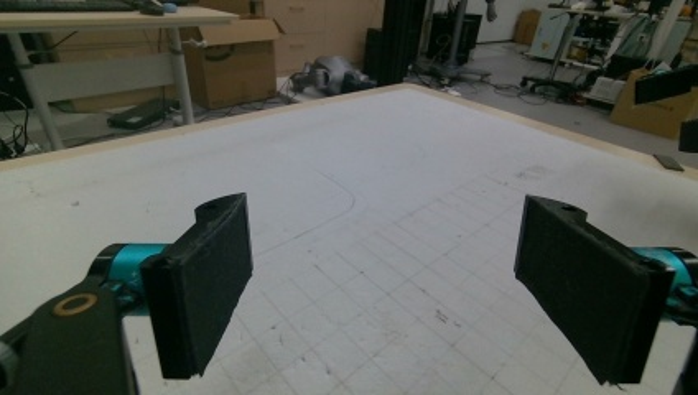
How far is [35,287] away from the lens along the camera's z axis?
207mm

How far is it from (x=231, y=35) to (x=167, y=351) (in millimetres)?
2413

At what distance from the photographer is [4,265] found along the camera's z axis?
22.0 cm

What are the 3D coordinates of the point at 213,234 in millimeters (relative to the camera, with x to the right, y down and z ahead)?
(-29, 8, 77)

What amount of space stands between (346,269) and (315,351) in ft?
0.212

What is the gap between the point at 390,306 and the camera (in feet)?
0.699

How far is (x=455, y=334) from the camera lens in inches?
7.82

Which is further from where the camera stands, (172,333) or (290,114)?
(290,114)

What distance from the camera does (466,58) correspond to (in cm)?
375.1

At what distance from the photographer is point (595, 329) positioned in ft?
0.233

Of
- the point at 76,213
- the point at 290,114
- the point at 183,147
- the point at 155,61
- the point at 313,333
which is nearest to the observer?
the point at 313,333

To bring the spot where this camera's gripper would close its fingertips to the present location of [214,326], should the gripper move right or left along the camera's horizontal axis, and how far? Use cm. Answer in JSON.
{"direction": "left", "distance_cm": 3.8}

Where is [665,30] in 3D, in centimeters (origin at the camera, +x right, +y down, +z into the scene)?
(265.2, -140.2, 298.1)

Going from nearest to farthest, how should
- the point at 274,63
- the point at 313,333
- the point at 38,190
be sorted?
the point at 313,333 → the point at 38,190 → the point at 274,63

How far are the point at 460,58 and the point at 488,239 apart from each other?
12.354ft

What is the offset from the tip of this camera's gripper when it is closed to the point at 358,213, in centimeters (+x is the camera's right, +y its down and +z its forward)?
(-0.2, 0.5, 18.1)

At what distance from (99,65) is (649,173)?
1.921m

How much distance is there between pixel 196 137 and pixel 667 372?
43.3 centimetres

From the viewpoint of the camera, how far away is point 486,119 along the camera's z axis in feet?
1.718

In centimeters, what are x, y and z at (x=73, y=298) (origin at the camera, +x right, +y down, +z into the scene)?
(-4.8, 1.8, 6.2)

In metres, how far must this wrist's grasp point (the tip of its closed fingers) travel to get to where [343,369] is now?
0.102

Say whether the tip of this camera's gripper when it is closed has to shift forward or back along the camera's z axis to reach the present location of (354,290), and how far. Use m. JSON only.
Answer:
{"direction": "forward", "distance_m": 0.109}

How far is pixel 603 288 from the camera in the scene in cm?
6.9

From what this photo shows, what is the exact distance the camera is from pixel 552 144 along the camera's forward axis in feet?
1.502

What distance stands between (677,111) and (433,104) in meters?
2.737

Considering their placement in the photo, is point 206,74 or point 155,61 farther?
point 206,74

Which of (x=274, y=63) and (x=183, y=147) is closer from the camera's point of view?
(x=183, y=147)
